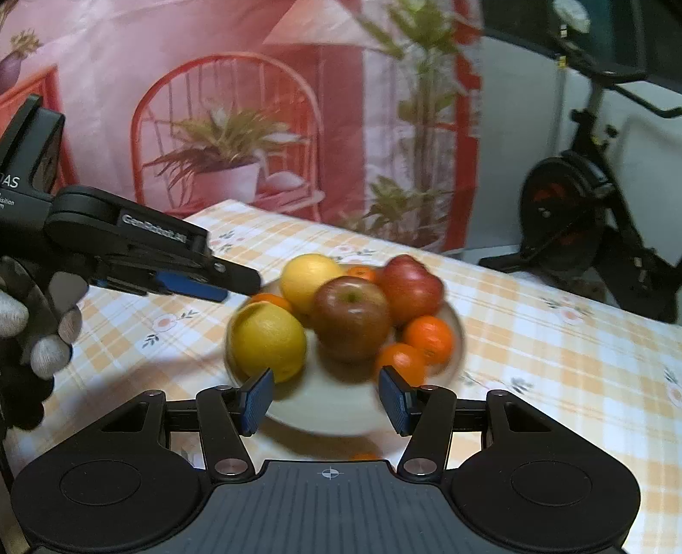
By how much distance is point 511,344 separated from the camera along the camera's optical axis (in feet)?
0.869

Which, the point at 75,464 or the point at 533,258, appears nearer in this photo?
the point at 75,464

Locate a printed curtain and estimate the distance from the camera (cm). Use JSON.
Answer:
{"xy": [255, 105], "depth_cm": 57.3}

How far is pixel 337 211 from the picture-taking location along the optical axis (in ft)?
2.588

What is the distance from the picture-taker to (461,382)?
23.4 centimetres

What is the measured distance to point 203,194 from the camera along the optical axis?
0.623 meters

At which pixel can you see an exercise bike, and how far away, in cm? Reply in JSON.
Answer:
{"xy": [577, 221], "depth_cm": 93.2}

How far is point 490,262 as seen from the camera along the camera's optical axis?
1278mm

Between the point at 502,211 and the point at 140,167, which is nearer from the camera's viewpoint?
the point at 140,167

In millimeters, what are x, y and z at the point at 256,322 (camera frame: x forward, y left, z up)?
(219, 59, -32)

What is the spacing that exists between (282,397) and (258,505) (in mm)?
190

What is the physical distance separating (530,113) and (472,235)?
65.9cm

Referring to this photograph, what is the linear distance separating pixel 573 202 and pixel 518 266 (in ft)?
1.345

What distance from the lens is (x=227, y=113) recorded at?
559mm

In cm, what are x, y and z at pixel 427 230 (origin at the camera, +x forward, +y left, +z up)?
(92.0, -25.6, 13.8)

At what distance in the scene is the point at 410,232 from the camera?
89.9cm

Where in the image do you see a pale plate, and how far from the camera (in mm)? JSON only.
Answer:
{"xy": [333, 409], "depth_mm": 214}

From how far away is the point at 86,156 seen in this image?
18.04 inches

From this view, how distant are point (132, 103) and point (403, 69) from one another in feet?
1.994

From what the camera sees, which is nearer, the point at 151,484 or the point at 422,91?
the point at 151,484
